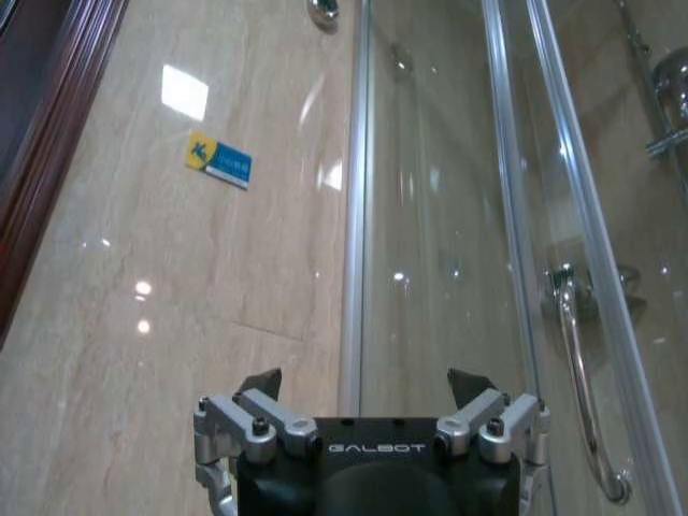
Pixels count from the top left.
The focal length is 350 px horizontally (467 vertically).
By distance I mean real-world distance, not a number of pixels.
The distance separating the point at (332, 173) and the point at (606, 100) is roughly 0.90 m.
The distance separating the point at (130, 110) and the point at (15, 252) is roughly 0.26 m.
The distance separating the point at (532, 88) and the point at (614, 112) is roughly 0.80 m.
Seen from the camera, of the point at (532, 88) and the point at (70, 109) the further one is the point at (70, 109).
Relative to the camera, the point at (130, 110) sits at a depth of 0.63 m.
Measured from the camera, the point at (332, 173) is 0.82 m away.
